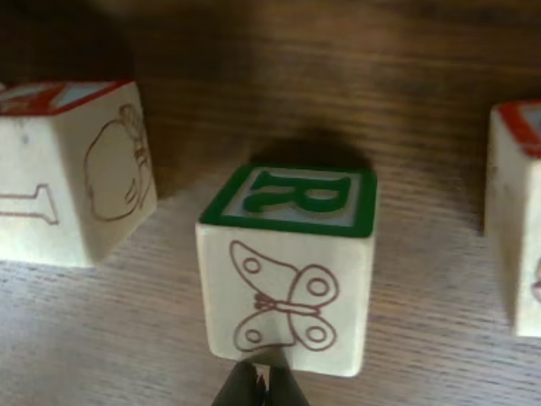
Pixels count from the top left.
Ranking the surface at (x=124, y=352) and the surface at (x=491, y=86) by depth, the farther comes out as the surface at (x=124, y=352).
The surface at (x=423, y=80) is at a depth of 8.9 cm.
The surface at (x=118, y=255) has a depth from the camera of 12.5 cm.
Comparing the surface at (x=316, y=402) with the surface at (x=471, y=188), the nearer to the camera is the surface at (x=471, y=188).
